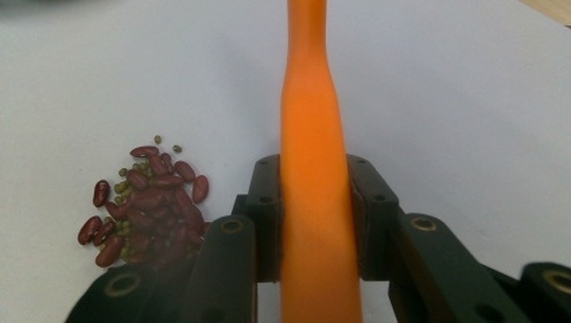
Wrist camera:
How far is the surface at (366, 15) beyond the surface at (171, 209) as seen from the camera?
0.067 meters

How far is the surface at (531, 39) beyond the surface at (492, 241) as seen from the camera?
0.057 meters

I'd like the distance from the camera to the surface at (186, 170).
0.166 meters

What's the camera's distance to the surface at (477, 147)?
0.172 meters

